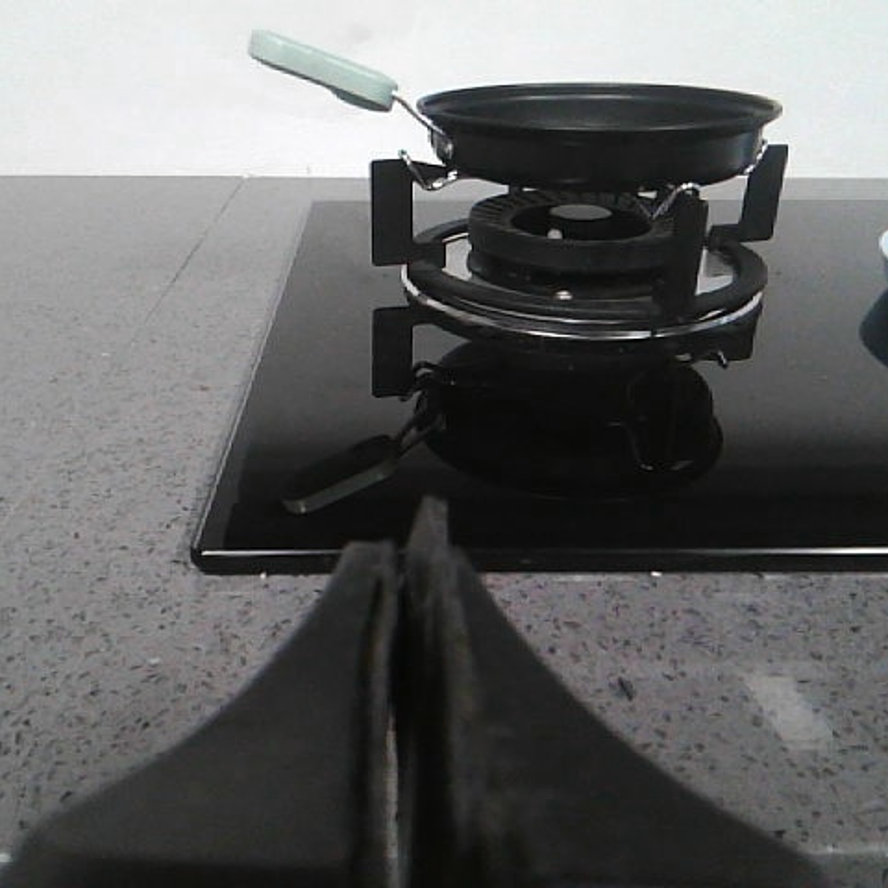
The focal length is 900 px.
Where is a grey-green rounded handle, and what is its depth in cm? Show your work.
Pixel: (357, 84)
Edge pixels: (250, 42), (393, 99)
Apparent size = sqrt((393 - 250)^2 + (99 - 42)^2) = 154 px
Physical size ≈ 6.3 cm
Distance = focal length * physical size / apparent size = 900 * 6.3 / 154 = 36.8 cm
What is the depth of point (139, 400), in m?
0.35
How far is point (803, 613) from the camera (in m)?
0.23
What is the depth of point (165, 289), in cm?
46.4
